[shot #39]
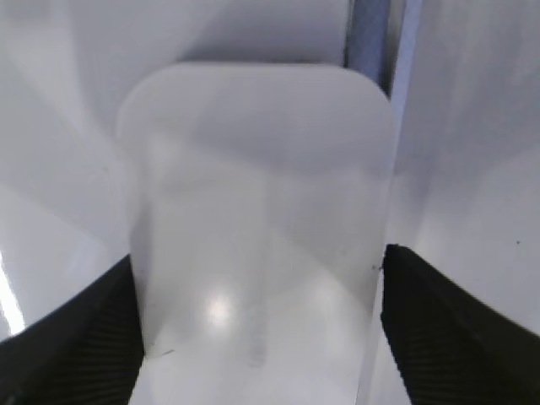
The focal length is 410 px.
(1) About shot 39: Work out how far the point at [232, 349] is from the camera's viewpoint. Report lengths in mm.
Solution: 111 millimetres
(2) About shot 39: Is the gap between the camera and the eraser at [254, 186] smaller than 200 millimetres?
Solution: yep
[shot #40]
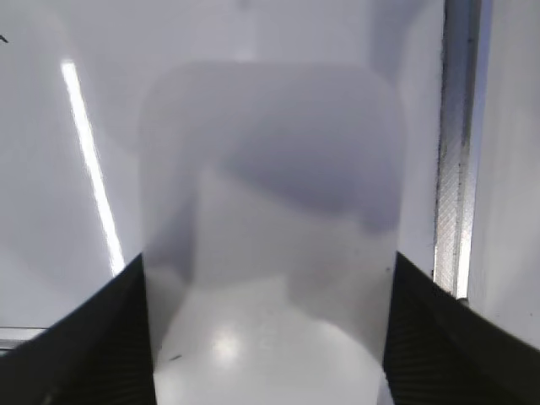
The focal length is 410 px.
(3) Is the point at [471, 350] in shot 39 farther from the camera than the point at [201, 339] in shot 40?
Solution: nope
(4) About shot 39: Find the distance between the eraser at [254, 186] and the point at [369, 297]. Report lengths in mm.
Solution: 43 millimetres
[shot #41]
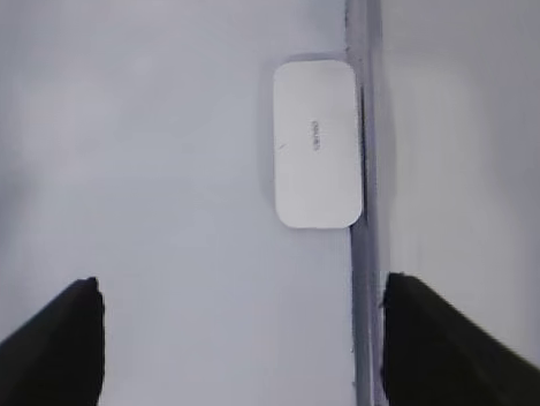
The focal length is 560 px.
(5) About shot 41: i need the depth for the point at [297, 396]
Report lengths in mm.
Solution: 394 millimetres
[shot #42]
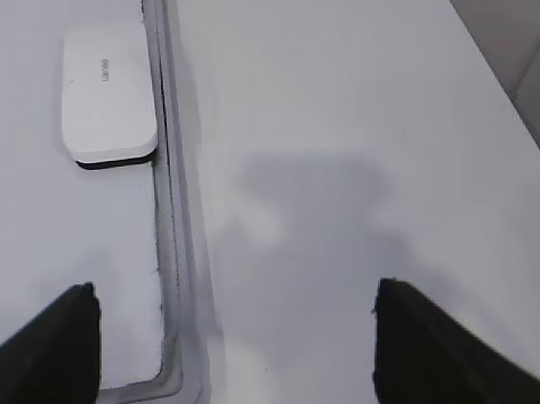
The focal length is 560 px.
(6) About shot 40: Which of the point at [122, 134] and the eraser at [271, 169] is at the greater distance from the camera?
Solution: the point at [122, 134]
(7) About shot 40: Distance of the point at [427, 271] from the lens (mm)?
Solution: 230 millimetres
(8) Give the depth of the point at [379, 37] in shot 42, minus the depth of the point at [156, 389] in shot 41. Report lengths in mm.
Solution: 87 millimetres
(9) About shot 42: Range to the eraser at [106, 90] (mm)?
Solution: 380 millimetres
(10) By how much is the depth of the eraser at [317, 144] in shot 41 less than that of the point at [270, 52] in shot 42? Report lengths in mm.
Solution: 62 millimetres
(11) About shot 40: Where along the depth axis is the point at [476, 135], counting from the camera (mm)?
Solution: 200 millimetres
